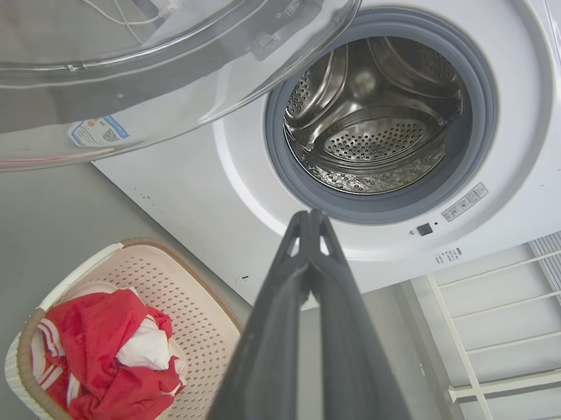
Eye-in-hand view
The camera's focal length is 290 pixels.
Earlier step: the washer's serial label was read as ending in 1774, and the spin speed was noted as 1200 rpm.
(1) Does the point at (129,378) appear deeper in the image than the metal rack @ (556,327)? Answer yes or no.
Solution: No
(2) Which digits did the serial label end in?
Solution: The serial label ended in 1774.
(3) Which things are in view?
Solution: Washing machine, laundry basket, red and white clothes, white rack, gripper
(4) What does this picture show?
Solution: A gripper points toward an open, empty front-loading washing machine, with a basket of red and white laundry beside it.
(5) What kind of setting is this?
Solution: It looks like a laundry area with a plain grey floor.
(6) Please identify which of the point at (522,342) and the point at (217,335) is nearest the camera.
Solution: The point at (217,335)
